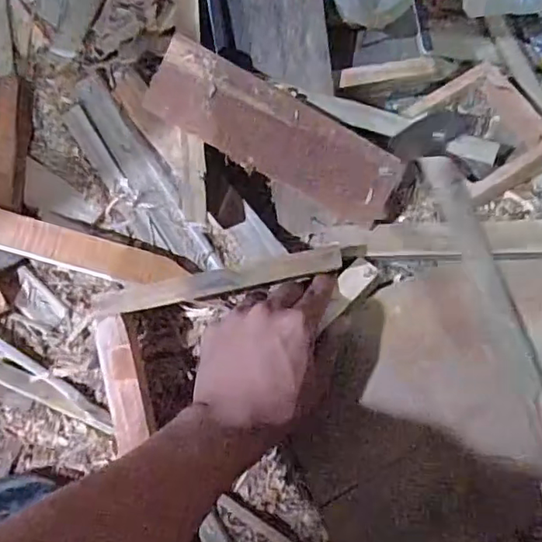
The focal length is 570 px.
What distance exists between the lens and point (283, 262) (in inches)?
17.02

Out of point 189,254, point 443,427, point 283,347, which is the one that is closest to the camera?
point 283,347

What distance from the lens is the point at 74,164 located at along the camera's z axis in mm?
503

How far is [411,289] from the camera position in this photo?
45.6 cm

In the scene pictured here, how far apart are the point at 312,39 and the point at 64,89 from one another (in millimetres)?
233

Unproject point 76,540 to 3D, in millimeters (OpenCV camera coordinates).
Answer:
(-89, 124, 263)

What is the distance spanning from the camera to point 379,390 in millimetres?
439

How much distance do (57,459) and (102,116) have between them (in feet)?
0.962

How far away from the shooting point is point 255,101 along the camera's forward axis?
0.431 meters

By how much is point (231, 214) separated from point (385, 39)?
0.189 meters

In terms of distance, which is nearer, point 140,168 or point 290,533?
point 290,533

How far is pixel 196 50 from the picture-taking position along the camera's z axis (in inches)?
16.68

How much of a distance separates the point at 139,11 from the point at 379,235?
30.2 cm

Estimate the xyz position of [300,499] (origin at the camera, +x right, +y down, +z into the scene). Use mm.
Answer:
(23, 177, 443)

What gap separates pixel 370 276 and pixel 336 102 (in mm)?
140

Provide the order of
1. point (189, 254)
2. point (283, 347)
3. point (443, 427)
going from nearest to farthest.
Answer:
1. point (283, 347)
2. point (443, 427)
3. point (189, 254)

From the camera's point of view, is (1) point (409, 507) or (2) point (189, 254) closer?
(1) point (409, 507)

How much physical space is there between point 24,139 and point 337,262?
29.9 cm

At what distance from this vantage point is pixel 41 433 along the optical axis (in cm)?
45.7

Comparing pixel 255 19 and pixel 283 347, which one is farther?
pixel 255 19

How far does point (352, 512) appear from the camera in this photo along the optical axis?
0.440m

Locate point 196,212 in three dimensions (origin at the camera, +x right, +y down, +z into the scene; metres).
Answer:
(-0.057, -0.045, 0.439)

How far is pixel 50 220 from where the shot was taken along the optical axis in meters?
0.486
